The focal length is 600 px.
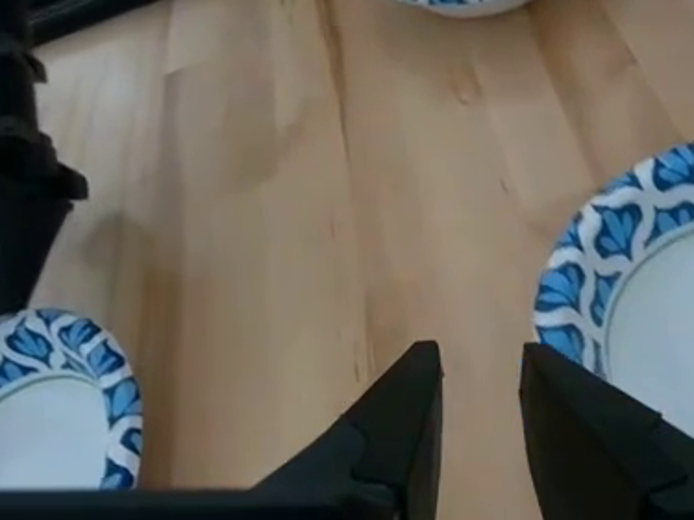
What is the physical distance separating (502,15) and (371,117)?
11.6 cm

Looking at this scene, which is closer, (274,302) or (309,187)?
(274,302)

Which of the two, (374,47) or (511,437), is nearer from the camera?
(511,437)

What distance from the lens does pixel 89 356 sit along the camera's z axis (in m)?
0.31

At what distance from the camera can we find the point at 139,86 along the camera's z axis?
51.8 centimetres

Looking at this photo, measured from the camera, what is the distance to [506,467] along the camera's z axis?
0.25 m

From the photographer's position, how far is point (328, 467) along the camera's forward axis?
6.3cm

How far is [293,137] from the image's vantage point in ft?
1.35

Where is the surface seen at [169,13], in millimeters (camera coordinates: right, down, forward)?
(-155, -220, 566)

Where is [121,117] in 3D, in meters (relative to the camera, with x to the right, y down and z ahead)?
(-0.174, -0.112, 0.502)

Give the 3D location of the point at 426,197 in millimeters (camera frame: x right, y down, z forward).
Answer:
(46, -36, 342)

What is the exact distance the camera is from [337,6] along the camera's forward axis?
0.48 meters

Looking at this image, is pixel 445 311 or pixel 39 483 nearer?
pixel 445 311

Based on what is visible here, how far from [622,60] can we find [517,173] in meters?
0.10

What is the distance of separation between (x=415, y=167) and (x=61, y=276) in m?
0.24

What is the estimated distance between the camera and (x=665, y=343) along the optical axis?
0.24 metres

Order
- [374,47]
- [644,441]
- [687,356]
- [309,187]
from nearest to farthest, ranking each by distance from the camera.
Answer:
[644,441] < [687,356] < [309,187] < [374,47]

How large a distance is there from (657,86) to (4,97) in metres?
0.34

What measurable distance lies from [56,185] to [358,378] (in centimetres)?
21.0

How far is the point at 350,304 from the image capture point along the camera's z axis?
1.059 ft

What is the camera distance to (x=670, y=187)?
0.24m

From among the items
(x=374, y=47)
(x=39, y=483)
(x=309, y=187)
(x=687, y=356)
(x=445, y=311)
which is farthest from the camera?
(x=374, y=47)

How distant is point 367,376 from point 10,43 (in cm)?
24.5
